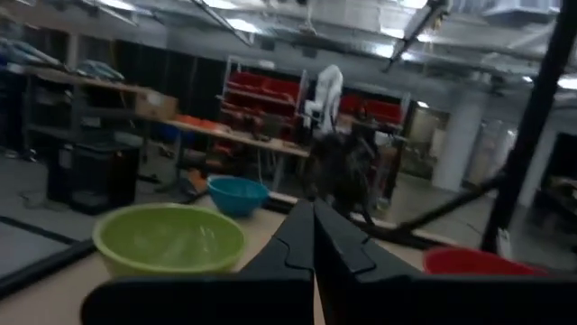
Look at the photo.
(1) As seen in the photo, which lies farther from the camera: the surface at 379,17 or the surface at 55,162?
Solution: The surface at 379,17
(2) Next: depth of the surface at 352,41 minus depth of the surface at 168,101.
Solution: 1.32 m
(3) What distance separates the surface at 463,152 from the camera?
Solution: 4.59 m
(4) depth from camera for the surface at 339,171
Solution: 0.60 m
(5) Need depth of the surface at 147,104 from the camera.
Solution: 2.93 m
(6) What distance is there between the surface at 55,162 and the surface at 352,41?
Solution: 3.89 m
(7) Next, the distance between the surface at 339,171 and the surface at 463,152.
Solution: 4.80 m
